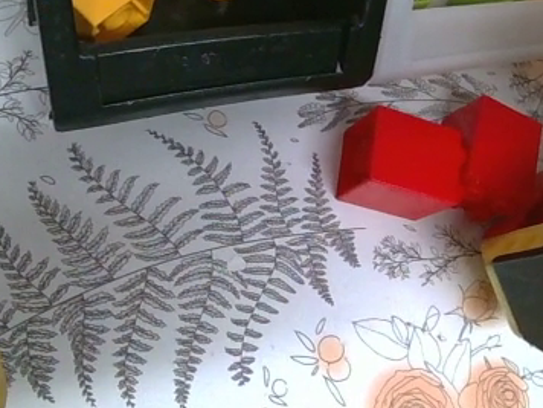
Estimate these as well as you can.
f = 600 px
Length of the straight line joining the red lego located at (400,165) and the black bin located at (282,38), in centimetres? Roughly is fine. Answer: roughly 7 centimetres
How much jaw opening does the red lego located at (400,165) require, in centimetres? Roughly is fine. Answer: roughly 5 centimetres
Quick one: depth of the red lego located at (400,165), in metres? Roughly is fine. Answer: roughly 0.23 metres
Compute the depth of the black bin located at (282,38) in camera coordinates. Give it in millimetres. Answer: roughly 212 millimetres
